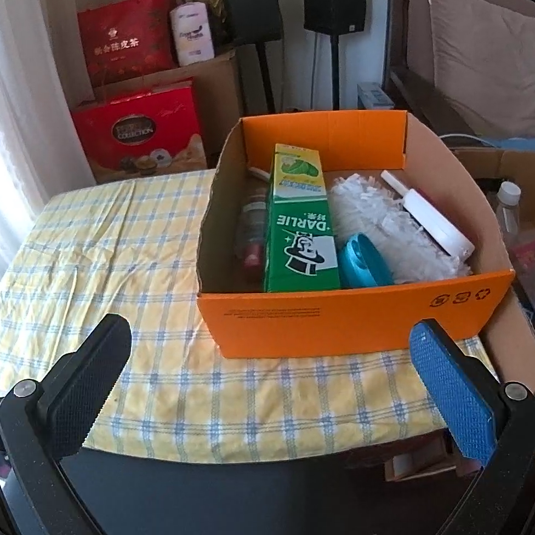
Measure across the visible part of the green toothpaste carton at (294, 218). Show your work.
Real size ≈ 6.1 cm
Edges: (266, 218), (330, 218)
Size in pixels = 330 - 266 = 64 px
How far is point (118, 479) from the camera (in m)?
0.206
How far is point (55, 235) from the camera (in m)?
0.445
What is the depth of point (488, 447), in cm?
5.0
